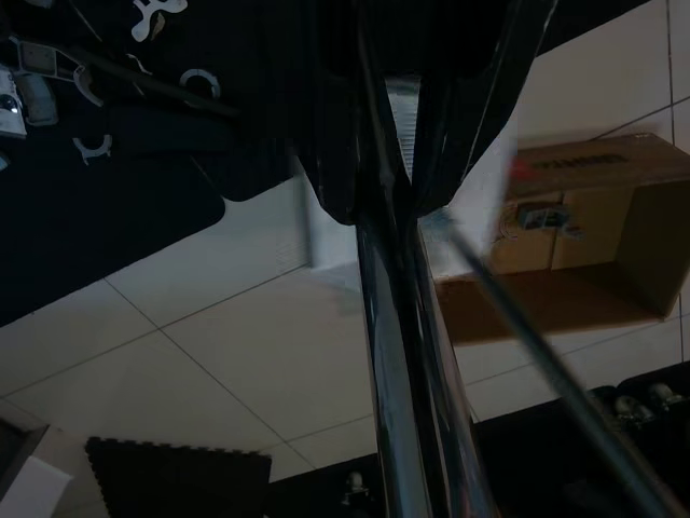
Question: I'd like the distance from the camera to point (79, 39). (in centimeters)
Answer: Point (79, 39) sits 55.5 cm from the camera.

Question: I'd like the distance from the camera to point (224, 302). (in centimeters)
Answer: Point (224, 302) sits 85.6 cm from the camera.

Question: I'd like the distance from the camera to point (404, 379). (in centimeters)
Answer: Point (404, 379) sits 8.2 cm from the camera.

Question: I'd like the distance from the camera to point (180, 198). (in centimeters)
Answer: Point (180, 198) sits 70.9 cm from the camera.

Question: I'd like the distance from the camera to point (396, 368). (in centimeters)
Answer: Point (396, 368) sits 8.3 cm from the camera.

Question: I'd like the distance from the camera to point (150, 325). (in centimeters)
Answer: Point (150, 325) sits 88.1 cm from the camera.

